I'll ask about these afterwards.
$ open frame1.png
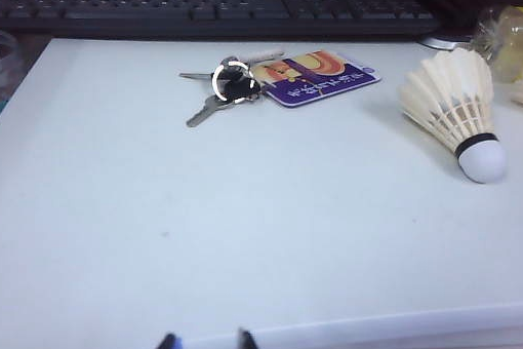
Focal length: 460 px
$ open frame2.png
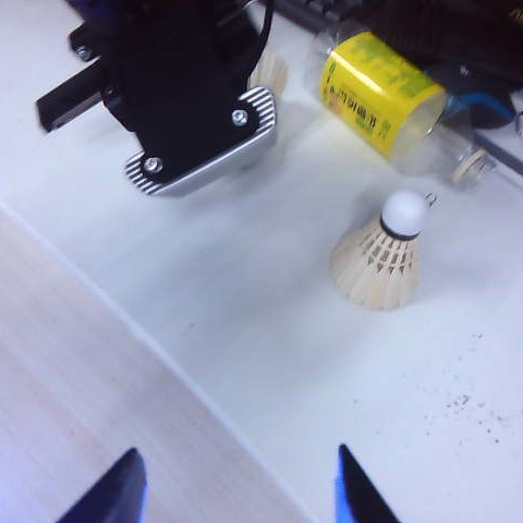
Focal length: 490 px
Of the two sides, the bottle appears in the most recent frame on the right.
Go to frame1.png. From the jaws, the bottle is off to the right as seen in the photo.
